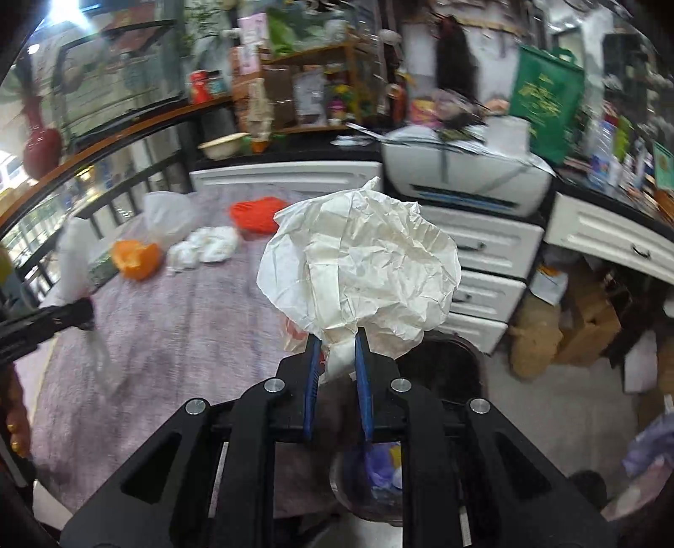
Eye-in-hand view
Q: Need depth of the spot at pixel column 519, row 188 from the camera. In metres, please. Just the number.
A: 0.456
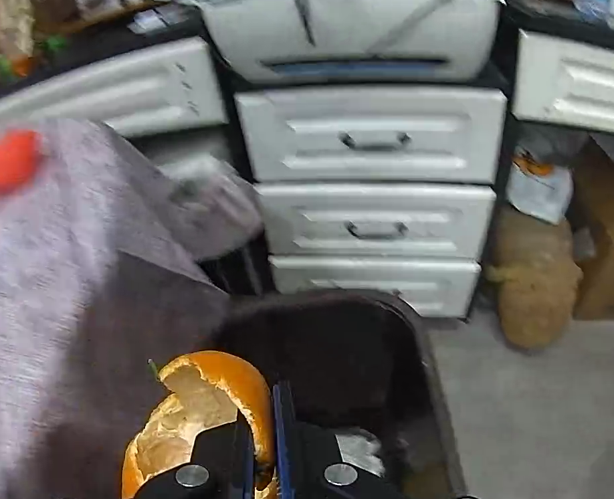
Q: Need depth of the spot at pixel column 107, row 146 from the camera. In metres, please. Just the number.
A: 0.330
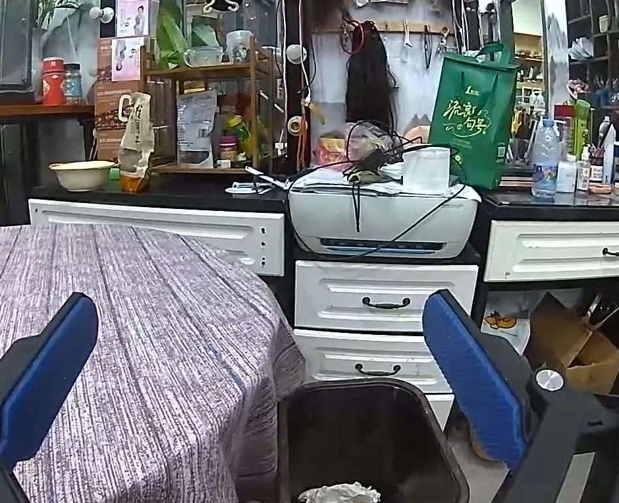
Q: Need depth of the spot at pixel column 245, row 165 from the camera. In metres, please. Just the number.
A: 1.102
